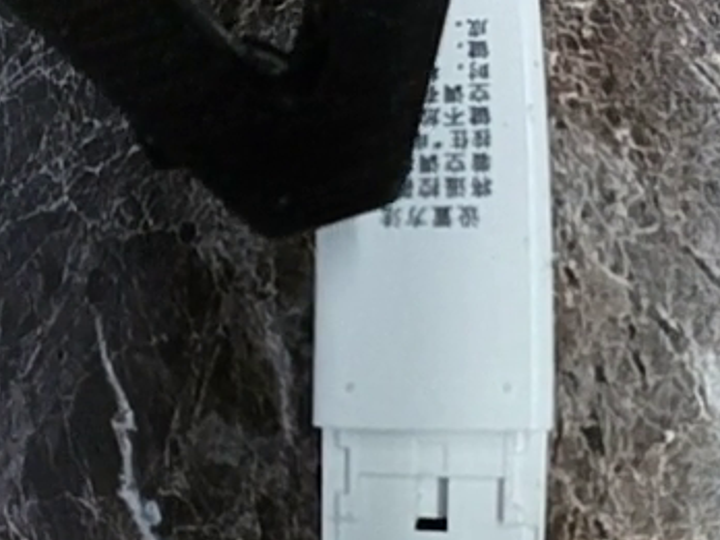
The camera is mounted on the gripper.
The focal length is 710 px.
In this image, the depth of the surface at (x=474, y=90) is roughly 84 mm.
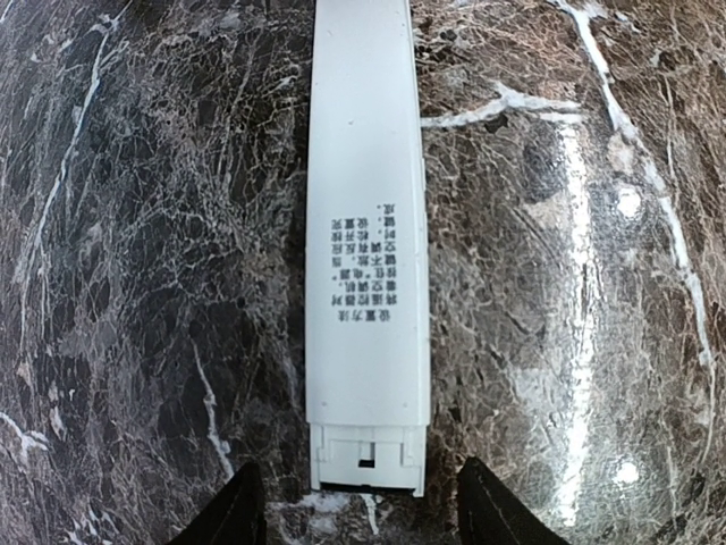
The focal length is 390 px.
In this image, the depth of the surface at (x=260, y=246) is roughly 125 mm.
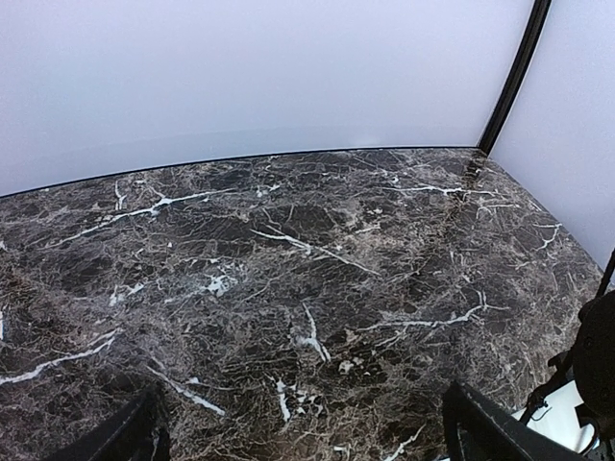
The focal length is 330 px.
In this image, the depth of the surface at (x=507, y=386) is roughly 293 mm.
